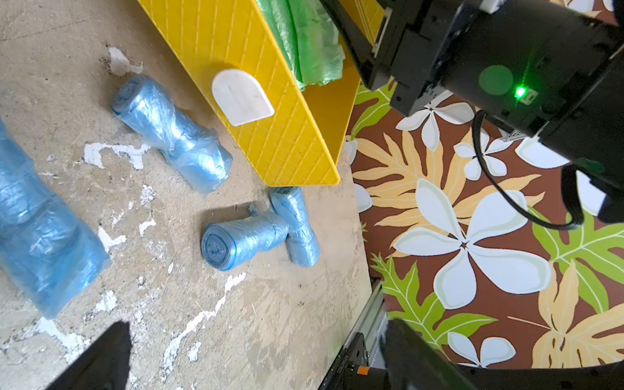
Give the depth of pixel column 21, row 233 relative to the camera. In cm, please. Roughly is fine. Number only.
13

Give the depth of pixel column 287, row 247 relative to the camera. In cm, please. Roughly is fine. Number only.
42

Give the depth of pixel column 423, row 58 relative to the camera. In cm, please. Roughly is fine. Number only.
17

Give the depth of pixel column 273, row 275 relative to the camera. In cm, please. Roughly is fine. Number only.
38

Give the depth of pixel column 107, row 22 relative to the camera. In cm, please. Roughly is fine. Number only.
20

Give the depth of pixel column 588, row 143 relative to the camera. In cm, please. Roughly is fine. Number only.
16

